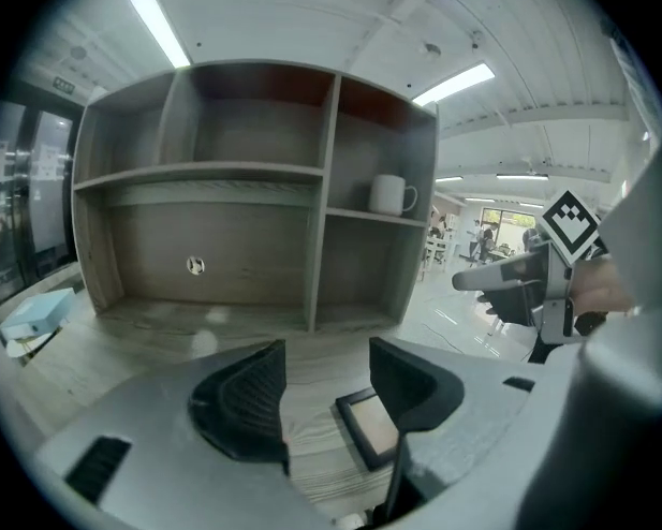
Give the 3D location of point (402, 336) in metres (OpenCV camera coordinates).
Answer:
(0.180, 0.179, 0.368)

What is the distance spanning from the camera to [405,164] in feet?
1.274

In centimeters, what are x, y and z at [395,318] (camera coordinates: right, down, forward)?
(18.6, 15.4, 44.0)

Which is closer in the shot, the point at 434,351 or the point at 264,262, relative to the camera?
the point at 434,351

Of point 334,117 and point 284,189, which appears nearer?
point 334,117

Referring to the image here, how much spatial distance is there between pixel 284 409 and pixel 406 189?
0.489 meters

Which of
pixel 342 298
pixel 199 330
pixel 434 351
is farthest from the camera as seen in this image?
pixel 342 298

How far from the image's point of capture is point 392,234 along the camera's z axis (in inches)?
18.26

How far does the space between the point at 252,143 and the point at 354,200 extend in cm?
28.9

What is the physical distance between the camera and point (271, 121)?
0.291m

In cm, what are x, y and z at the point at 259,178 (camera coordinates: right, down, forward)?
(-14.8, -17.8, 29.3)

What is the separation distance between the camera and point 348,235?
44.0 cm

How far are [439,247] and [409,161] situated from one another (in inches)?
150.05

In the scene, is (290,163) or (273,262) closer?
(290,163)

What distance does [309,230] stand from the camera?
37.9 centimetres

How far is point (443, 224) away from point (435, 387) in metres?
4.517

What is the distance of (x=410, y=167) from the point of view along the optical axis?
14.60 inches

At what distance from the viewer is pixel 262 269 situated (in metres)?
0.407

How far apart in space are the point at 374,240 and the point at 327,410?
1.372 ft

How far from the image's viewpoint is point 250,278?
0.404m

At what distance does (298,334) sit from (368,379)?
175 millimetres

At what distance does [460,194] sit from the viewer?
11.802 feet

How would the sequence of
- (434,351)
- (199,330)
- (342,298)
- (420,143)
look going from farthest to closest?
(342,298), (420,143), (199,330), (434,351)
